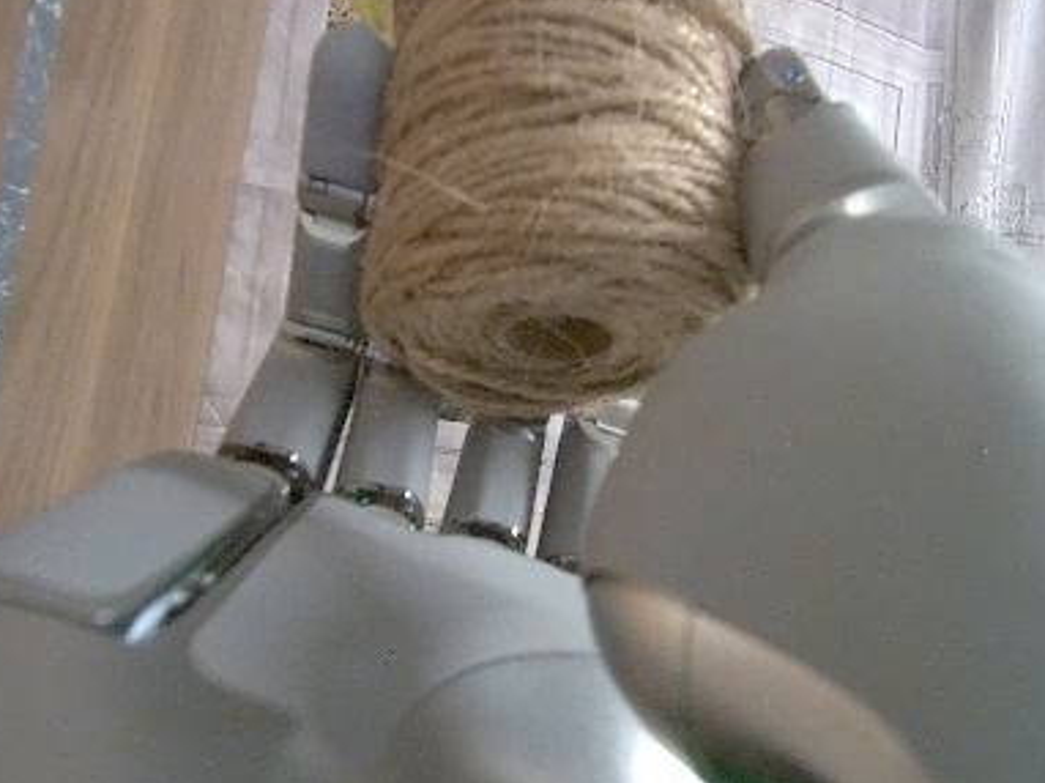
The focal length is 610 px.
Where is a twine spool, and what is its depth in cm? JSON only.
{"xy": [556, 124], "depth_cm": 8.7}
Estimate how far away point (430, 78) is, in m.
0.095
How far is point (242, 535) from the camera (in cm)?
7.2
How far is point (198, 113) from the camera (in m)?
0.381
